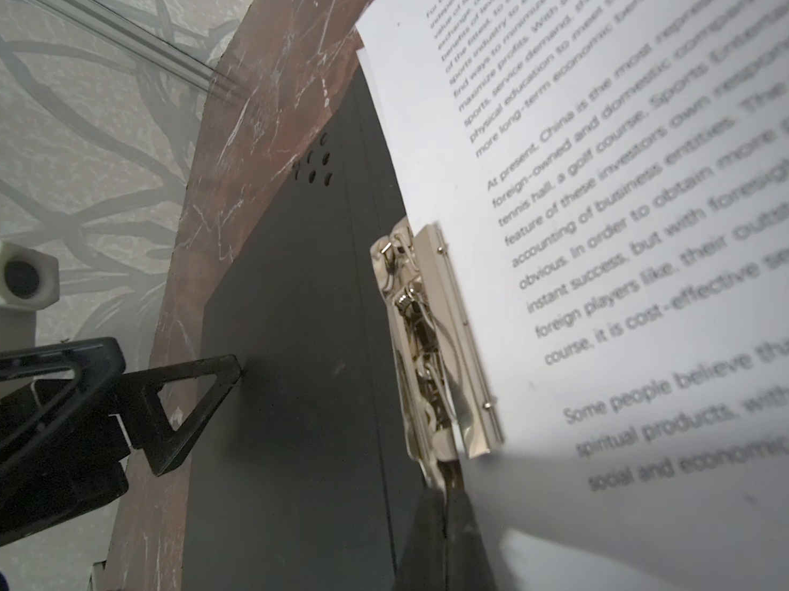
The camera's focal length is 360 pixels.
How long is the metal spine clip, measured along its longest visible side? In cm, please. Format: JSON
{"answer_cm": 7.5}
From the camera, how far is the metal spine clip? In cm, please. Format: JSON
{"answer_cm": 10.1}
